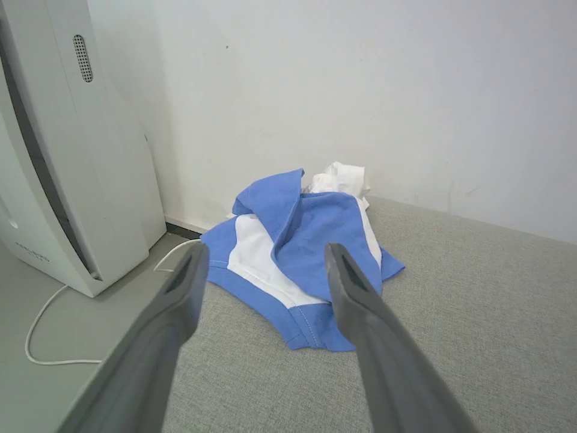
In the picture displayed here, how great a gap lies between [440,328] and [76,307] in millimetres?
877

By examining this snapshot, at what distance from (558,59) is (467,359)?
48.8 centimetres

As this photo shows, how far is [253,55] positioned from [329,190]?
443 millimetres

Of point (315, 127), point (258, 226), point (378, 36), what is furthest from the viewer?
point (315, 127)

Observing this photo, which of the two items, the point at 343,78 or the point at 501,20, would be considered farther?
the point at 343,78

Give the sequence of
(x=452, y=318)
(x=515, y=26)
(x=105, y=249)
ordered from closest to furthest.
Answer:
(x=452, y=318)
(x=515, y=26)
(x=105, y=249)

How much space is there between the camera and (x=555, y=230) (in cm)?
55.8

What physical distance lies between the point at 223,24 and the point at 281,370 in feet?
2.241

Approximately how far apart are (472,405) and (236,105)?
0.693 metres

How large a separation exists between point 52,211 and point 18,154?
0.461 feet

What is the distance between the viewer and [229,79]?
68.9 cm

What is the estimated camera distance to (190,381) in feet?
0.769

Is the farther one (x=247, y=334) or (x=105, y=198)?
(x=105, y=198)

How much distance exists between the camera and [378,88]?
1.863ft

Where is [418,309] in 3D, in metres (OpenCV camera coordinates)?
(0.120, 0.087, 0.283)

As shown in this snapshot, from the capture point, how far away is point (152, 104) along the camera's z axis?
2.699ft

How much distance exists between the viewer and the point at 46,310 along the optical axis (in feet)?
2.491

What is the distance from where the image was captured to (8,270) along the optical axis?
0.877 meters

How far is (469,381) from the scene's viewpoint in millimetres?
226

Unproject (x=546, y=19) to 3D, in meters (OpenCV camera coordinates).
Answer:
(0.383, -0.292, 0.425)

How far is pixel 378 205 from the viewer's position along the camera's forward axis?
476mm

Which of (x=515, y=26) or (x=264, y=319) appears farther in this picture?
(x=515, y=26)

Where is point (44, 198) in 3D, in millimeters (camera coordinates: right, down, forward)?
(-509, -36, 591)
